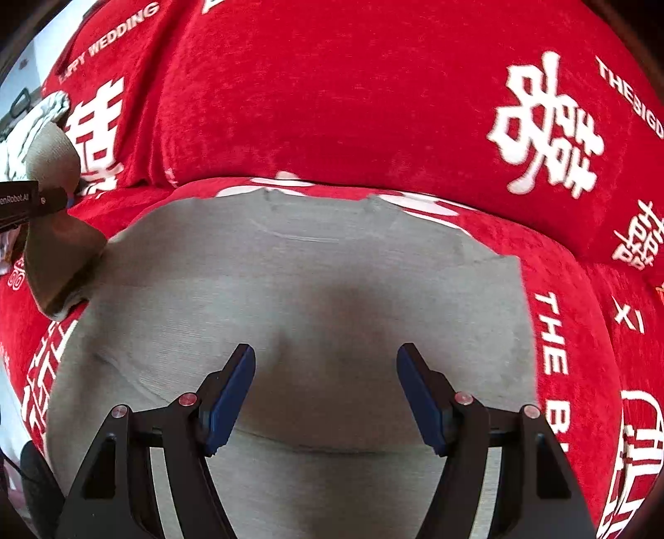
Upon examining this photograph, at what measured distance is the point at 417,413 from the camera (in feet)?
0.27

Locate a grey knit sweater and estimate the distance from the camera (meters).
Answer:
[316,290], 0.198 meters

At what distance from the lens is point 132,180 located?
14.85 inches

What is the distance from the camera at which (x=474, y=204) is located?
28.9 centimetres

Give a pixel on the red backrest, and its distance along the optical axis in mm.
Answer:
[353, 104], 229 mm

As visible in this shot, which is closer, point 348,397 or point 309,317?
point 348,397

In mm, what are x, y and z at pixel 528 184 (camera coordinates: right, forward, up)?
(249, 222, 121)

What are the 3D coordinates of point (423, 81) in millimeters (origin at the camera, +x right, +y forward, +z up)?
(103, 190, 212)

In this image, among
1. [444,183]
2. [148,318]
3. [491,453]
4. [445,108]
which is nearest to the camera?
[491,453]

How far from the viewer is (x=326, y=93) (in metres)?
0.23

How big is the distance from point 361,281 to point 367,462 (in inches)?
5.27

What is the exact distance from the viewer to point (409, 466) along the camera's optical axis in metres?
0.12

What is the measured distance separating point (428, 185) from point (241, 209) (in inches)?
9.14

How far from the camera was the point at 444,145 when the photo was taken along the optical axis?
0.23 meters

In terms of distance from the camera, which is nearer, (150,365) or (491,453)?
(491,453)

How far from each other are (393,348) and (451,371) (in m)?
0.04

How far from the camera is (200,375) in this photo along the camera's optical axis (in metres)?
0.15

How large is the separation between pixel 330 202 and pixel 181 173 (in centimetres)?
29.6

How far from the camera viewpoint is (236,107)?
257 millimetres
